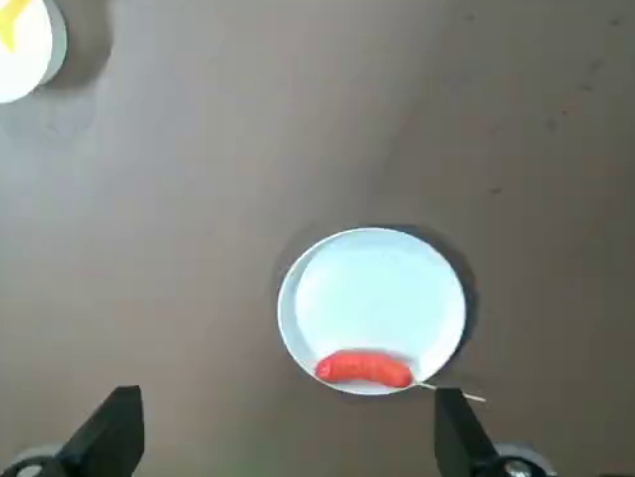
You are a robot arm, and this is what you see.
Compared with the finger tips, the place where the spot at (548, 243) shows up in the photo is higher.
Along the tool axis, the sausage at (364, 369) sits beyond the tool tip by 33 cm.
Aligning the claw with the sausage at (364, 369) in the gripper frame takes 5 cm right and 13 cm down.
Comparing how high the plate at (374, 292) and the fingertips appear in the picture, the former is higher.
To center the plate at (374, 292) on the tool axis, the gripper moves 6 cm right and 6 cm down.
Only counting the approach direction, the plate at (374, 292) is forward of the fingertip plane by 34 cm.
